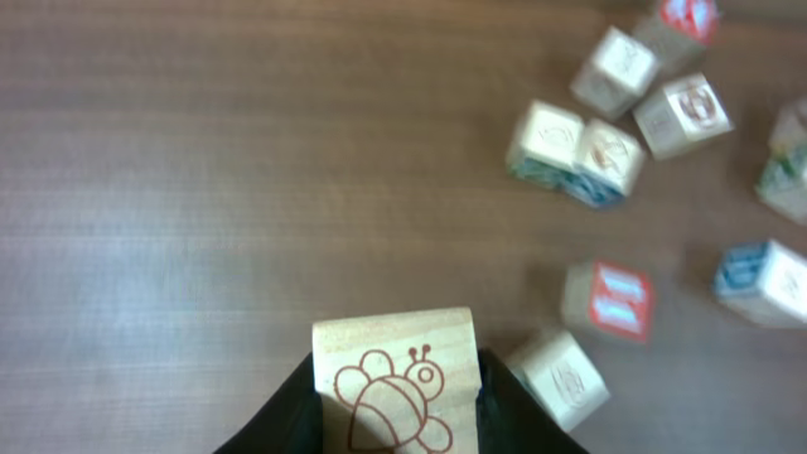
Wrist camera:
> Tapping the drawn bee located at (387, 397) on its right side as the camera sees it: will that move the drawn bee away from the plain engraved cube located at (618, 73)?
Yes
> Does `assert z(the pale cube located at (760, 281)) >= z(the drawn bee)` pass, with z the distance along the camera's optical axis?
Yes
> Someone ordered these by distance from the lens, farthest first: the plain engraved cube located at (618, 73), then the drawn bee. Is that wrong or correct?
Correct
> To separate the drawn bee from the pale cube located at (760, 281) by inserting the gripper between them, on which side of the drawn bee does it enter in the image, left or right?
Right
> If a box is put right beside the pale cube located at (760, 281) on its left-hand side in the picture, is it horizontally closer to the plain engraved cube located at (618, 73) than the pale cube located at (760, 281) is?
Yes
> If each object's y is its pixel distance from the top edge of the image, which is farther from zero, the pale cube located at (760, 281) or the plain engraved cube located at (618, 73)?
The pale cube
